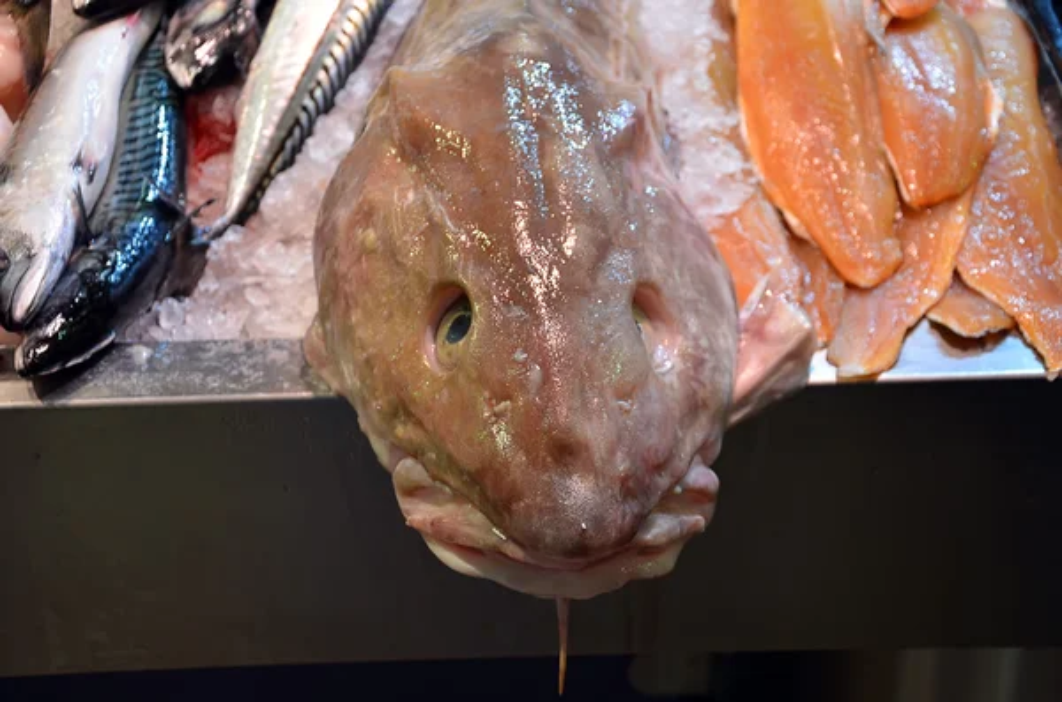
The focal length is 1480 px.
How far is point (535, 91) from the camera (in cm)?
60.2
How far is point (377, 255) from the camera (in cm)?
58.9
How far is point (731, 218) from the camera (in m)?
0.745
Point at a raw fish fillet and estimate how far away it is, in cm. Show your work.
Pixel: (901, 290)
Edges: (843, 375), (969, 191)
Apparent size = sqrt((969 - 843)**2 + (375 - 191)**2) = 223 px
True size ~ 11.0 cm
Distance = focal length * true size / apparent size = 1480 * 11.0 / 223 = 73.0 cm
